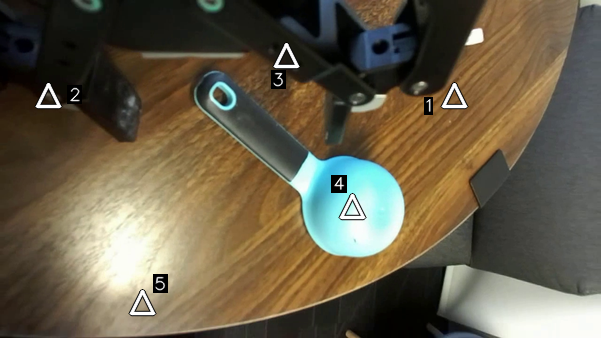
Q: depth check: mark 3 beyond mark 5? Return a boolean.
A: False
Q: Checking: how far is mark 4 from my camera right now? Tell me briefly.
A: The distance between the lens and mark 4 is 17.9 cm.
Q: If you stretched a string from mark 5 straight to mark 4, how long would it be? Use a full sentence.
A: Mark 4 lies at a distance from mark 5 of about 11.2 cm.
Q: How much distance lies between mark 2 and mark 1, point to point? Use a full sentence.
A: Taking depth into account, mark 2 and mark 1 are 26.4 cm apart.
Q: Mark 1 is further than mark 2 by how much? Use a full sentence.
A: Compared with mark 2, mark 1 is farther from the lens by 16.1 cm.
